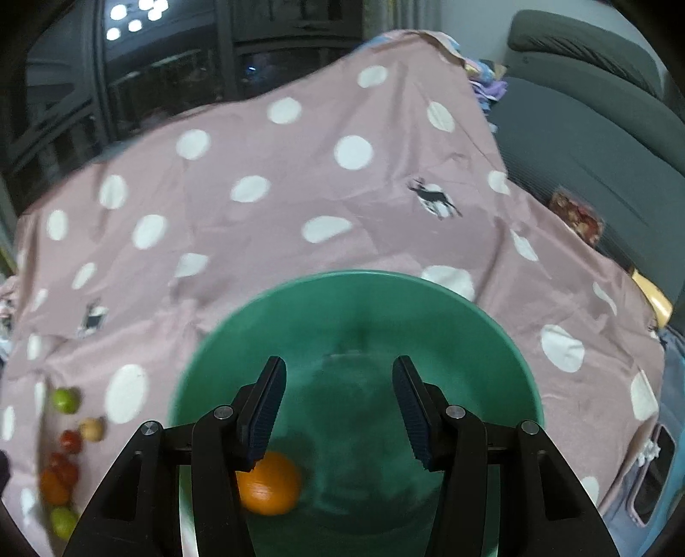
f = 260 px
Which is the more faraway one, the spot at pixel <342, 521> or the spot at pixel <408, 405>?
That's the spot at pixel <342, 521>.
Is a green bowl in the frame? Yes or no?
Yes.
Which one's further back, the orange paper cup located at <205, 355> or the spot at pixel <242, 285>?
I don't see an orange paper cup.
Judging by depth only, is the spot at pixel <269, 156> nearer to the viewer than the spot at pixel <488, 440>? Yes or no?
No.
